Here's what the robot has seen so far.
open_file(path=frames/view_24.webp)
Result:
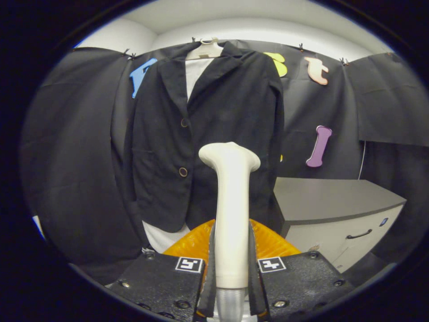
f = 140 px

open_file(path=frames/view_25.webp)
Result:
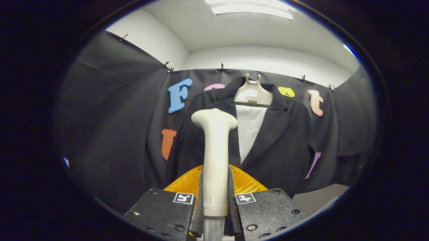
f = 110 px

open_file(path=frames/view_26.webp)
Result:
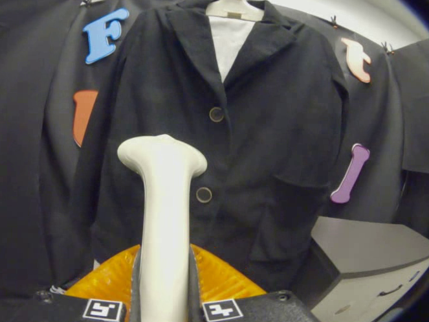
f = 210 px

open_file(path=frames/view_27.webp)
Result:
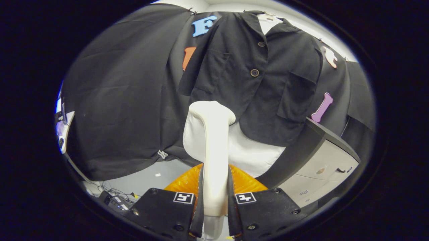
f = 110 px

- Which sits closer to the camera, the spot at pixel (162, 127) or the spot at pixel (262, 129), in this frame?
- the spot at pixel (262, 129)
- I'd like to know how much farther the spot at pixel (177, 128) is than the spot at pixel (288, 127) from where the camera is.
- 823mm
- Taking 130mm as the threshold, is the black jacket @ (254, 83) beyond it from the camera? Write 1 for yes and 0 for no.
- 1
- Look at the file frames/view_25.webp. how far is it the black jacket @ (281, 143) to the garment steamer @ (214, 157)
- 193mm
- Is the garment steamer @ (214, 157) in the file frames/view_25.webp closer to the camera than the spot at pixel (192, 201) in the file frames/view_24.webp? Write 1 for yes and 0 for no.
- 1
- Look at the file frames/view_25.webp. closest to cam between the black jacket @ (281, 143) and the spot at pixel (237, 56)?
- the black jacket @ (281, 143)
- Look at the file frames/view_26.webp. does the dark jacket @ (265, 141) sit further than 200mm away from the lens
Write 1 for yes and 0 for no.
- 1
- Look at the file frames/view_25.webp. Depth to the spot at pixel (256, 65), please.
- 983mm
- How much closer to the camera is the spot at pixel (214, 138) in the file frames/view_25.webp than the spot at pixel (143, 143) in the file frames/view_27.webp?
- 805mm
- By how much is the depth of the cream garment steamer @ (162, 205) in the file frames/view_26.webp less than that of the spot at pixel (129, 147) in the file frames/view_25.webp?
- 461mm
